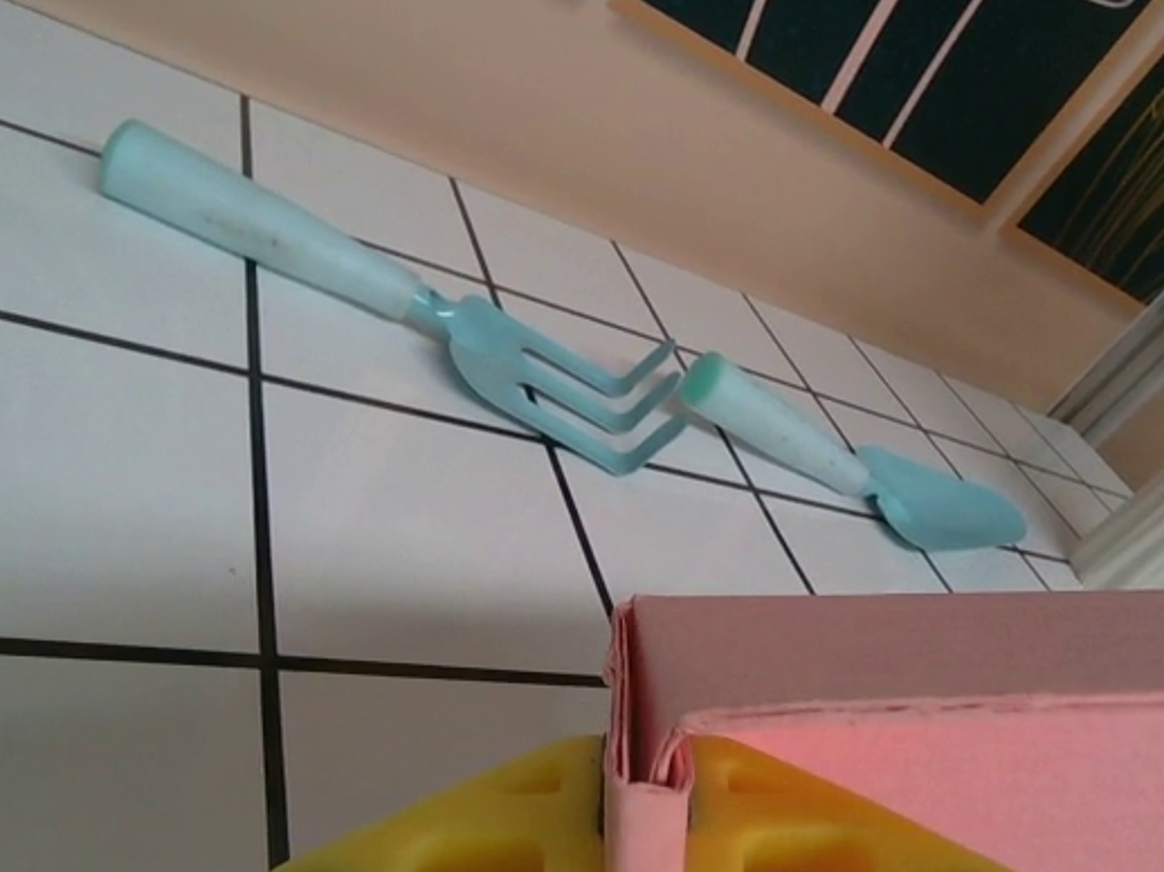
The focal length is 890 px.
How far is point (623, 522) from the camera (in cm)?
30.1
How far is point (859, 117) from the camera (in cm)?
54.3
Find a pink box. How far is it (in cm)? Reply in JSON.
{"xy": [1120, 796], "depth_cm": 10.9}
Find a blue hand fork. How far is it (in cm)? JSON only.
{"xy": [162, 178], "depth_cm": 27.4}
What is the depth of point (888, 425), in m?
0.52
